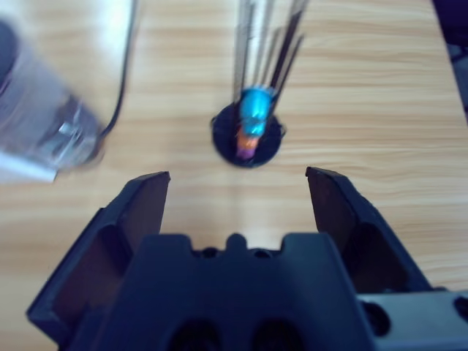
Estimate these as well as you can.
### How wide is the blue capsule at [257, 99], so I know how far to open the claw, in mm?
27 mm

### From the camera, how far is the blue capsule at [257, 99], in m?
0.195 m

